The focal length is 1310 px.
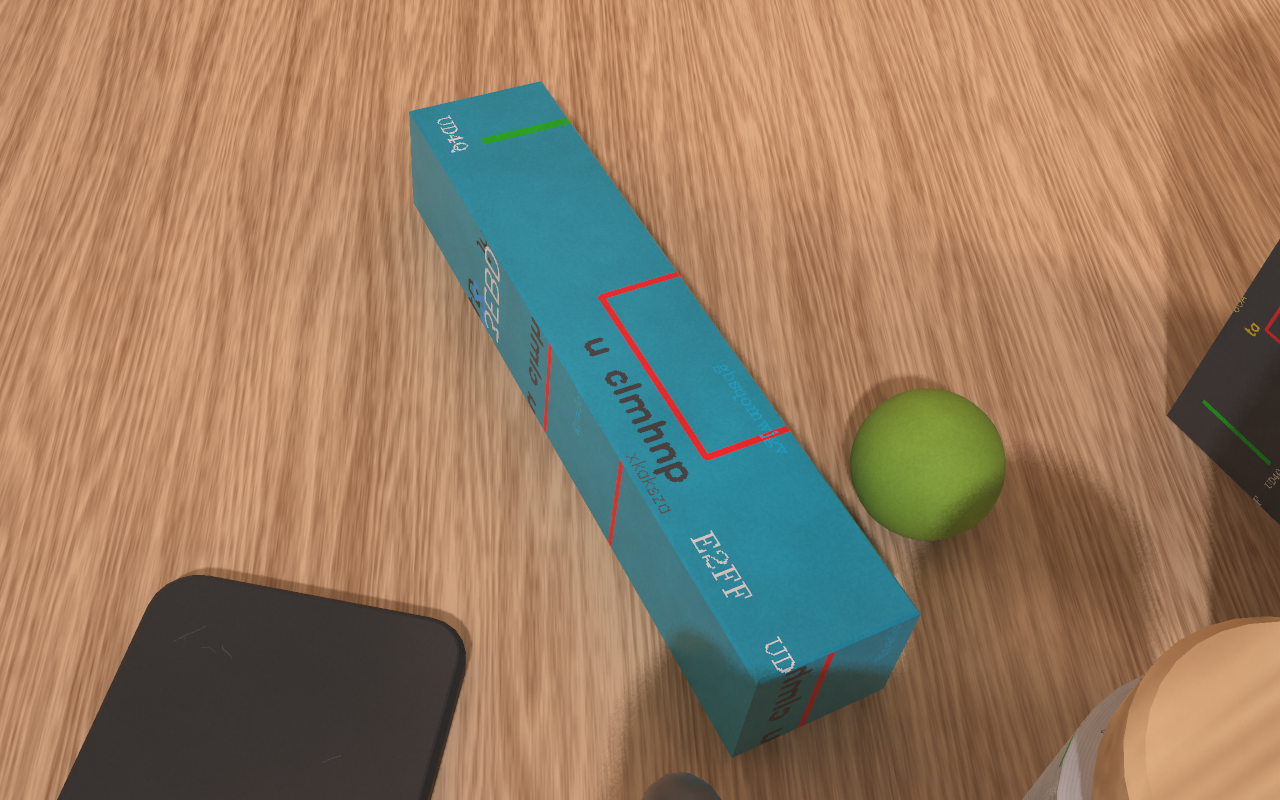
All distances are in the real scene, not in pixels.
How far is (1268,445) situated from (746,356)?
5.75 inches

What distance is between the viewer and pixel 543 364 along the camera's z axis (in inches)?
13.59

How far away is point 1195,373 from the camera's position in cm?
37.4

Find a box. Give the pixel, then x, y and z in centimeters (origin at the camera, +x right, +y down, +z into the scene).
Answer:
(658,422), at (0.5, 0.6, 32.1)

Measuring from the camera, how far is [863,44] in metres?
0.50

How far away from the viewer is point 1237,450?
37.0 centimetres

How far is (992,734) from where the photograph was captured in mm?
317

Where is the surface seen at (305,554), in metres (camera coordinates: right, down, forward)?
(-0.084, 0.039, 0.331)

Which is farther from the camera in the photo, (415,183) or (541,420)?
(415,183)

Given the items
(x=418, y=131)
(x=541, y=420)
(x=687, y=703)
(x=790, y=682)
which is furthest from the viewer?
(x=418, y=131)

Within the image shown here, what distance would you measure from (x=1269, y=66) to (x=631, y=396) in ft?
1.11

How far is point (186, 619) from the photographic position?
0.31 metres

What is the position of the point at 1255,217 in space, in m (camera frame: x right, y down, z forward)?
(0.213, -0.063, 0.454)

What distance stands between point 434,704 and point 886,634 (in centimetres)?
10.4

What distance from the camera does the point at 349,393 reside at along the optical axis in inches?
14.40

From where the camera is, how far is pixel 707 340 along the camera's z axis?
34.0cm

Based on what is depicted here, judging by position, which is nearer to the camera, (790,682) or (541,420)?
(790,682)

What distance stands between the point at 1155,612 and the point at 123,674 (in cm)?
25.7
